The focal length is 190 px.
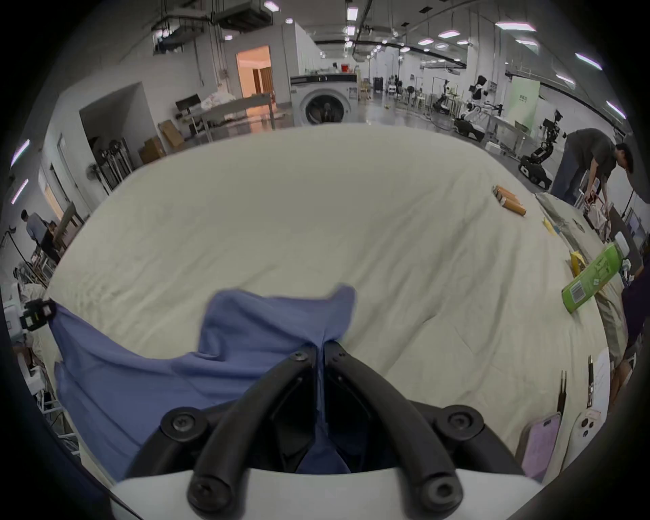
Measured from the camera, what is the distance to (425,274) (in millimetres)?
204

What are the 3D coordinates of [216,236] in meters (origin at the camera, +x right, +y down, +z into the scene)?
(-0.169, -0.038, 0.268)

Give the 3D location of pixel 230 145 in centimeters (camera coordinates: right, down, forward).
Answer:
(-36.2, -43.6, 58.9)

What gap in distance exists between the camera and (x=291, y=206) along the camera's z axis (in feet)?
0.968

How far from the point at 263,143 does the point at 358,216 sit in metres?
0.487

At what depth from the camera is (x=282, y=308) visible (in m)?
0.132

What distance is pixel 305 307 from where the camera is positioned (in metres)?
0.142

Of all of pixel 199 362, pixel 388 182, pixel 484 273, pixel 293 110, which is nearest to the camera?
pixel 199 362

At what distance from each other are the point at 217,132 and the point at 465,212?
5581 millimetres

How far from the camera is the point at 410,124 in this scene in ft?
10.036

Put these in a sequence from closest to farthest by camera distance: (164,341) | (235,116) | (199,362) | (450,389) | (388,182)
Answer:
(199,362)
(450,389)
(164,341)
(388,182)
(235,116)

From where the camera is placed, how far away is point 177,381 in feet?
0.315

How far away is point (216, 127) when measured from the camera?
14.106 ft

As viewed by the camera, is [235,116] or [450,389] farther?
[235,116]

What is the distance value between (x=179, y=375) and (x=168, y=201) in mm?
463

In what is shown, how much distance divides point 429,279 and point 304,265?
147 millimetres

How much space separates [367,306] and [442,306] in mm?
84

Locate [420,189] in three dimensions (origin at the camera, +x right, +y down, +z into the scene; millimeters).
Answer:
(178, -133, 316)

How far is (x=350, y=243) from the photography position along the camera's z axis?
9.43 inches

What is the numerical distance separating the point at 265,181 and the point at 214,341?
1.078ft

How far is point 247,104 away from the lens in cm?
130.3

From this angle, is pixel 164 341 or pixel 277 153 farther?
pixel 277 153

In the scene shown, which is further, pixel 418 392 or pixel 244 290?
pixel 244 290
